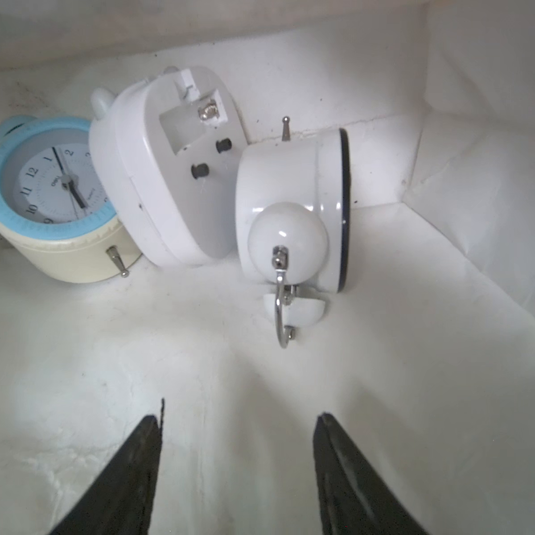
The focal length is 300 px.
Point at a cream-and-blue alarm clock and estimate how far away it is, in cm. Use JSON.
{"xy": [36, 197], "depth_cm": 16.6}
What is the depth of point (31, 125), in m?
0.173
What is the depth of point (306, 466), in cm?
13.5
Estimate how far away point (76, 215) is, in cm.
15.8
